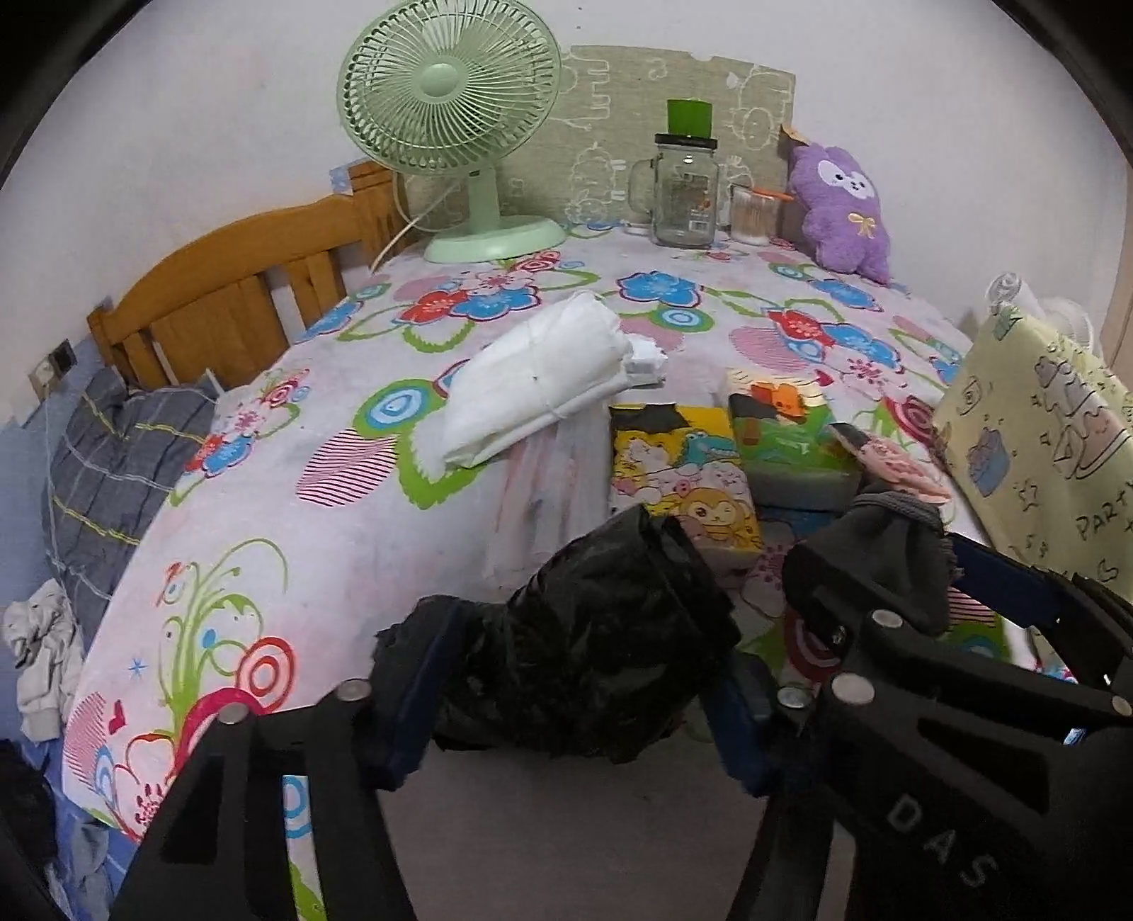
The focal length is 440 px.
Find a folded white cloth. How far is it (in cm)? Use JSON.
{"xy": [545, 376], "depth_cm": 17.2}
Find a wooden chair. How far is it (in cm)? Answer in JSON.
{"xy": [234, 297], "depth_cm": 54.9}
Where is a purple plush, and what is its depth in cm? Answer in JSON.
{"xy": [843, 205], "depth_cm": 37.4}
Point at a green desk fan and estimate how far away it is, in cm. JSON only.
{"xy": [453, 135], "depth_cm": 28.8}
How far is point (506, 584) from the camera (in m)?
0.132
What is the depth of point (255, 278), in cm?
53.4
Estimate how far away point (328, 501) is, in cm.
17.8
